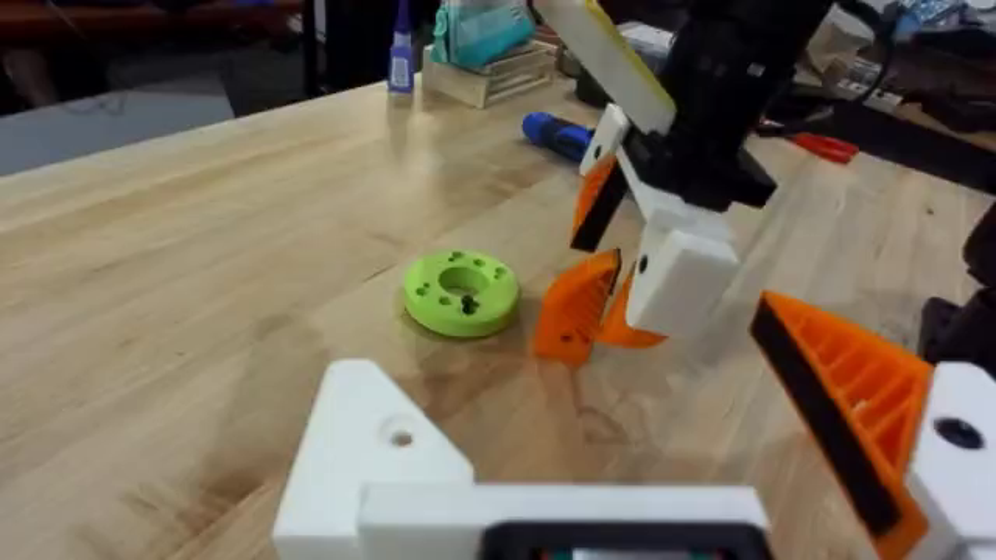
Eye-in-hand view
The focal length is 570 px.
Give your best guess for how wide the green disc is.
3.3 in.
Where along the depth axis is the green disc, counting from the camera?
15.8 in.
